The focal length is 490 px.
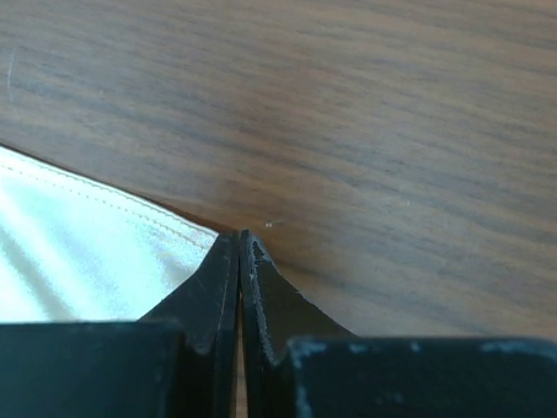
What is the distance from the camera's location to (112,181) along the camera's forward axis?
0.549 ft

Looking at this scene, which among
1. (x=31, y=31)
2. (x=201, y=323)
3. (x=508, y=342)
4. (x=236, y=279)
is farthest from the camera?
(x=31, y=31)

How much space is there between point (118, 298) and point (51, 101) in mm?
73

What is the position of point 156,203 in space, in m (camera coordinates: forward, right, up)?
(0.169, -0.043, 0.002)

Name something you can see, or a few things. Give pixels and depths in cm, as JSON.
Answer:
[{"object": "cloth", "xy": [164, 250], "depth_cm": 16.4}]

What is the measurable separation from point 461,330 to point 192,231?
0.331 feet

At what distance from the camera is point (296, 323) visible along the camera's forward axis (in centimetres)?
8.2

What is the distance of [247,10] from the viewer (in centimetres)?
16.0

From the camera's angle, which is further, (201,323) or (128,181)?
(128,181)

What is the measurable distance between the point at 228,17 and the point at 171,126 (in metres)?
0.042

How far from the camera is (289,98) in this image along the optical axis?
16.5 cm

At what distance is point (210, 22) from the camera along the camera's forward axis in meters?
0.161

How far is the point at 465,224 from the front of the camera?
0.171 meters

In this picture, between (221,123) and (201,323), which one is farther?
(221,123)

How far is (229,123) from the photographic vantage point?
0.165m

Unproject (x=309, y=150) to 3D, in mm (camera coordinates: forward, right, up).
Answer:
(167, 10, 20)

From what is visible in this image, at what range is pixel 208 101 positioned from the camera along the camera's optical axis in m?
0.164

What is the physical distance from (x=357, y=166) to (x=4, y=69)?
129 millimetres
